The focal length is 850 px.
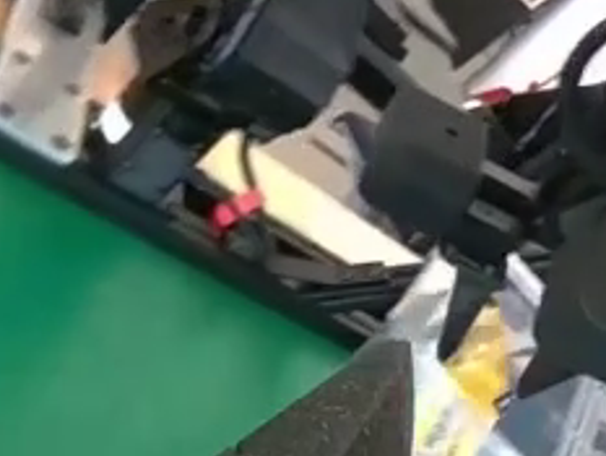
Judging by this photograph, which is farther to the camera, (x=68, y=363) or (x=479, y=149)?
(x=68, y=363)

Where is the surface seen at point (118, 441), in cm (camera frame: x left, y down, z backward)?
(7.7, 9.3, -39.1)

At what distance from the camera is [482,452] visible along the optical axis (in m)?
0.317

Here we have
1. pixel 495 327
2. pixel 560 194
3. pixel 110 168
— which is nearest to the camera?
pixel 560 194

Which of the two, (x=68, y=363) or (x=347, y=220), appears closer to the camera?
(x=68, y=363)

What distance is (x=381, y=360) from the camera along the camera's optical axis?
100 millimetres

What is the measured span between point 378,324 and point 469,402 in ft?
0.824

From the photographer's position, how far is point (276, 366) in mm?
506

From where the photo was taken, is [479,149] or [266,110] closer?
[479,149]

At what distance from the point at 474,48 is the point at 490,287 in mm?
4010

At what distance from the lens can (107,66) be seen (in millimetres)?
549

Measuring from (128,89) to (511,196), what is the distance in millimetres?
249

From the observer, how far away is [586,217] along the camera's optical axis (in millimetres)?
279

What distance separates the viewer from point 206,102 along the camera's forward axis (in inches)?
17.87

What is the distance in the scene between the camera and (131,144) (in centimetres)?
47.0

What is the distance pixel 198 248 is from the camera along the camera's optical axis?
19.96 inches

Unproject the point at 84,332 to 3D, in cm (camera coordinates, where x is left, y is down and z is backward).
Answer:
(9.8, 4.9, -42.1)

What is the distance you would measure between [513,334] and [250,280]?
0.597 feet

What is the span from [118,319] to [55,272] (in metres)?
0.036

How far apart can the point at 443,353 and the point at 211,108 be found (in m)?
0.190

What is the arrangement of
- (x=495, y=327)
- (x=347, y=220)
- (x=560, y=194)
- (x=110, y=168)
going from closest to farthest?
(x=560, y=194)
(x=495, y=327)
(x=110, y=168)
(x=347, y=220)

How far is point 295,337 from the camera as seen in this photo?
1.762ft

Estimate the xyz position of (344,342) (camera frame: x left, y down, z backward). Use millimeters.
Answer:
(-29, 76, -568)
